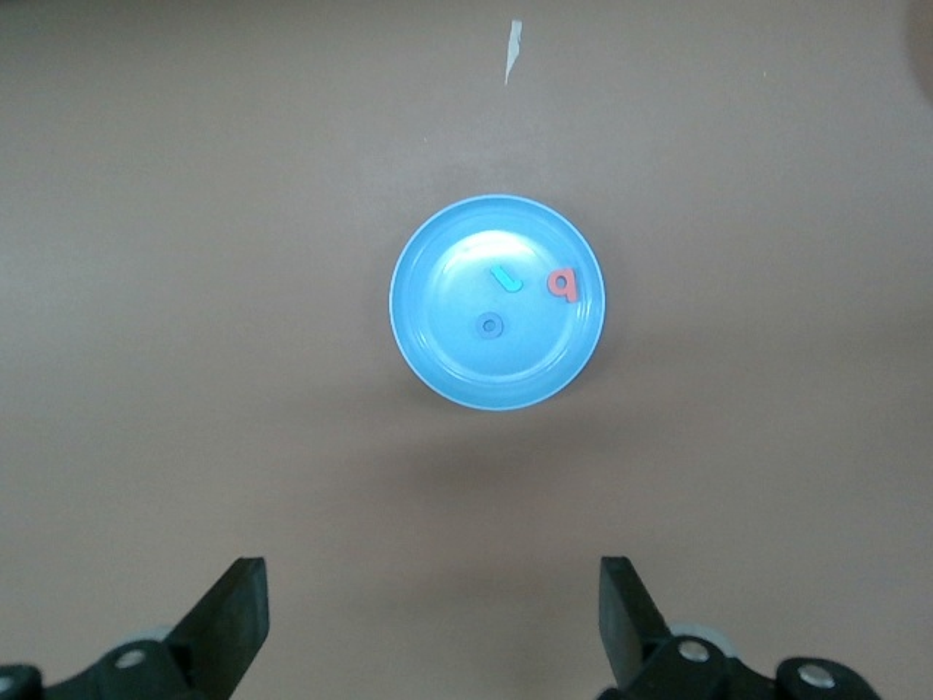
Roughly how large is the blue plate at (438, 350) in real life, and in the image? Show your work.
Real size: about 19.8 cm
Edges: (389, 303), (605, 303)
Size in the image = 605 - 389 = 216 px
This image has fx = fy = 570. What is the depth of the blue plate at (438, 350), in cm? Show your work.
Distance = focal length * real size / size in the image = 570 * 19.8 / 216 = 52.2 cm
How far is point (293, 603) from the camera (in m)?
0.609
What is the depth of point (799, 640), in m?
0.587
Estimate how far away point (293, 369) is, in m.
0.564
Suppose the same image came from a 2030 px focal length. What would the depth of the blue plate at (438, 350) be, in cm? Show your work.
Distance = focal length * real size / size in the image = 2030 * 19.8 / 216 = 186.1 cm
